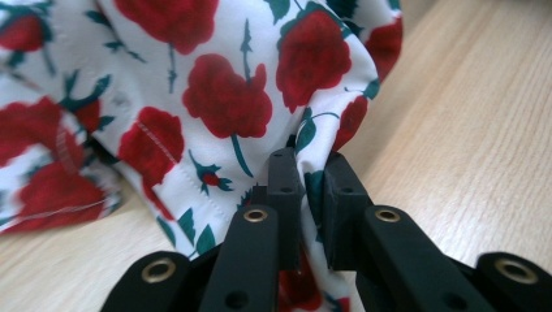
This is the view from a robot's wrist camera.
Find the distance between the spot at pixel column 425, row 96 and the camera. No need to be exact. 14 centimetres
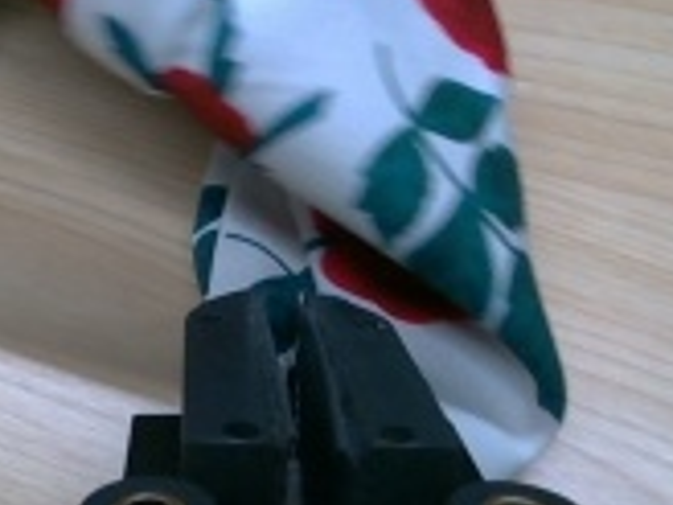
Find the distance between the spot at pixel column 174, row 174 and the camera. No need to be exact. 14 centimetres
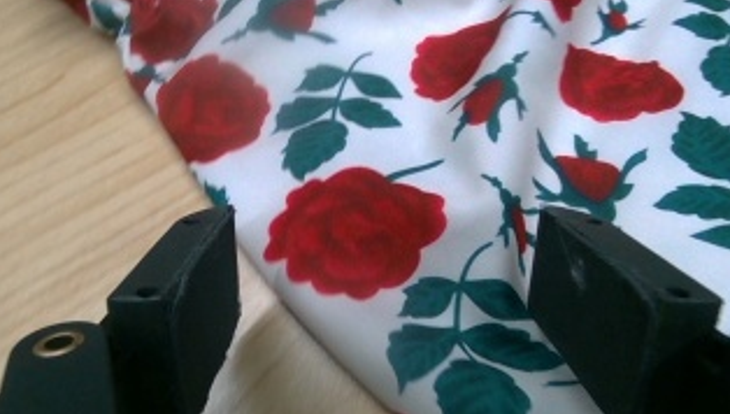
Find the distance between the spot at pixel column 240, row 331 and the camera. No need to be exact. 11 centimetres
